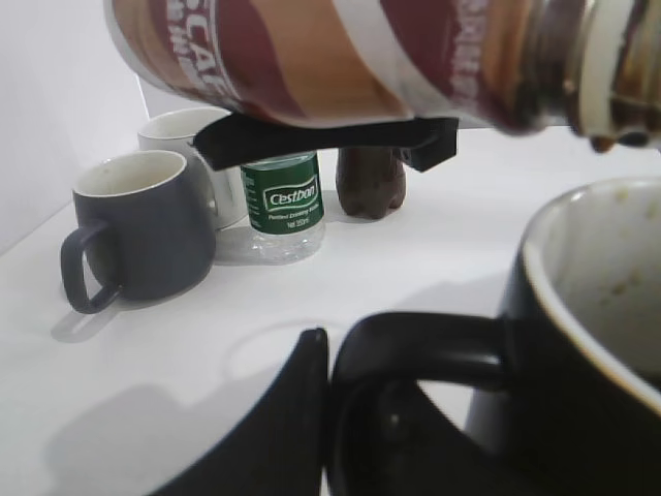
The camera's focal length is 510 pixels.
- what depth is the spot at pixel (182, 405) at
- It's 27.7 centimeters away.
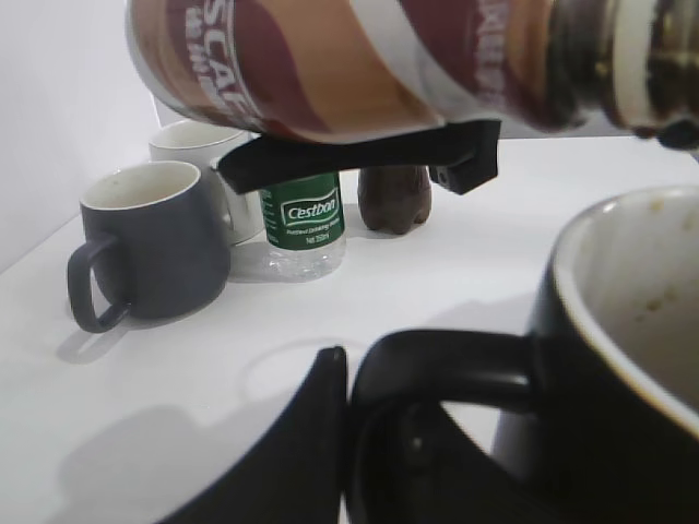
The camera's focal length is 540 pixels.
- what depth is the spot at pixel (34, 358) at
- It's 34.1 centimeters away.
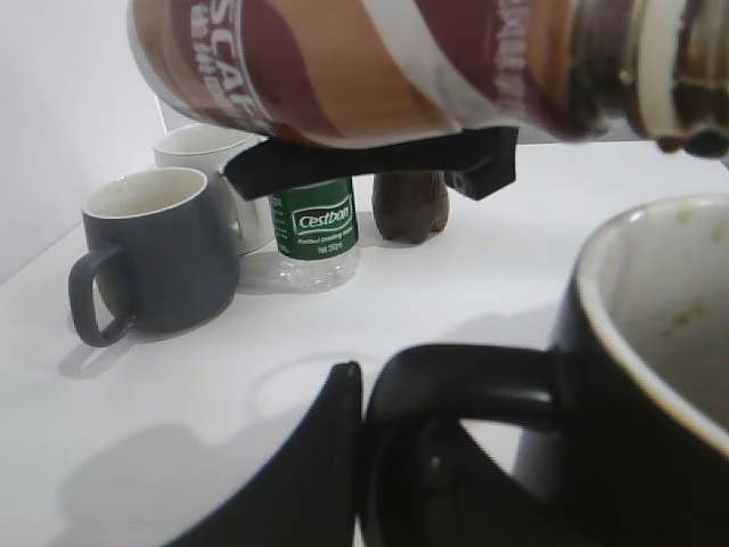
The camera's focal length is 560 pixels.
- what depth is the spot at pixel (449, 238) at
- It's 44.0 centimeters away.
